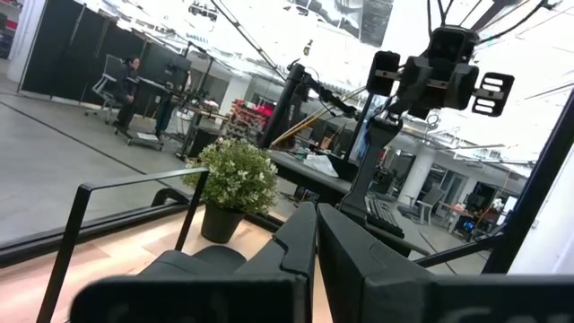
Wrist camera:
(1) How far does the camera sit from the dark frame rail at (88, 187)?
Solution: 22.9 cm
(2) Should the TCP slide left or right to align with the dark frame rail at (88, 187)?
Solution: left
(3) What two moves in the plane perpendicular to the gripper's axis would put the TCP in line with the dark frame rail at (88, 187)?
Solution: left by 17.1 cm; down by 4.0 cm
